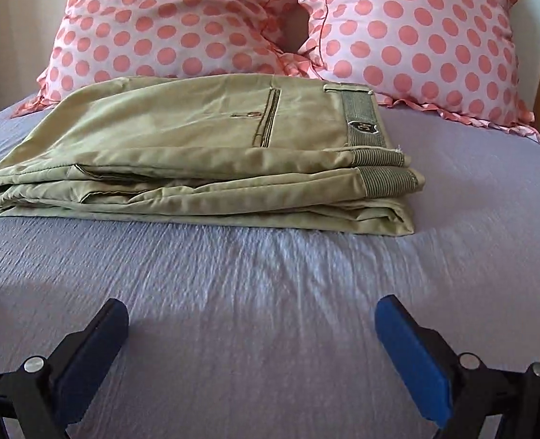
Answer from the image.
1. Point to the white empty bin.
I'd need a view that shows the white empty bin, and this one doesn't.
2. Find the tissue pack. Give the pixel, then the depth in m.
I don't see a tissue pack.
3. Find the depth of the pants at pixel (195, 152). Measure in m. Roughly is fine.
about 0.15 m
